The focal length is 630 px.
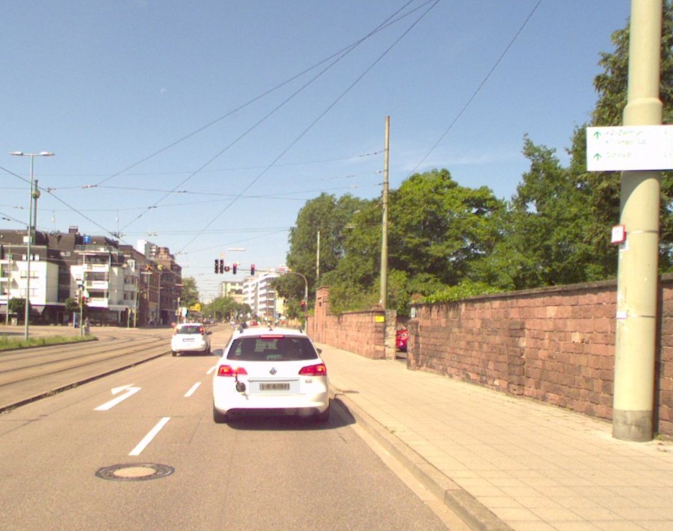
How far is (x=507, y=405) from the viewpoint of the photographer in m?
10.7

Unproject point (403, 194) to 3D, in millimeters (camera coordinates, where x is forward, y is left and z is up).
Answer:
(50150, -4726, 5279)

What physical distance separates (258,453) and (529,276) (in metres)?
40.2

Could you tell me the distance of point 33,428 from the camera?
8547 mm

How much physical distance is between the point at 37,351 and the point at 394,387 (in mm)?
20937

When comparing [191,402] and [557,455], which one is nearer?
[557,455]

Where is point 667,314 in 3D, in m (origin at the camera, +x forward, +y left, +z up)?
(8.04, -3.82, -0.60)

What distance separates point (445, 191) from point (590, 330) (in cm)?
4865

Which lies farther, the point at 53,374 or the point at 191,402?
the point at 53,374

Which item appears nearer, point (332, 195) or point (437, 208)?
point (437, 208)

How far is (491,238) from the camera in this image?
168 ft

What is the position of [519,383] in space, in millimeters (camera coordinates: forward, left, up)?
(12128, -3299, -2202)

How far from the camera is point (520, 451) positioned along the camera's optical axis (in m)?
6.90

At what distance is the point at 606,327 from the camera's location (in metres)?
8.50

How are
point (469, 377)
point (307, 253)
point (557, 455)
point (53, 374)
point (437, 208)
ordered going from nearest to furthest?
point (557, 455), point (469, 377), point (53, 374), point (437, 208), point (307, 253)

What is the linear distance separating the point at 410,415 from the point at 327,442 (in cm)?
187

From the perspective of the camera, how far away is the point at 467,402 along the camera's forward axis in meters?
10.9

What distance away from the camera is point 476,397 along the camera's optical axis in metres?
11.8

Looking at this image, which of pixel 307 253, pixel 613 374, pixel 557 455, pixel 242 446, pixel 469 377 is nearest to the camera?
pixel 557 455

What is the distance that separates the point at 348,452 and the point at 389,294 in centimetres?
2560

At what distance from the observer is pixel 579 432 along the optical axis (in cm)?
816

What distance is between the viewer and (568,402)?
10.2 meters

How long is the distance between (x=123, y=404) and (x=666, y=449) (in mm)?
8529
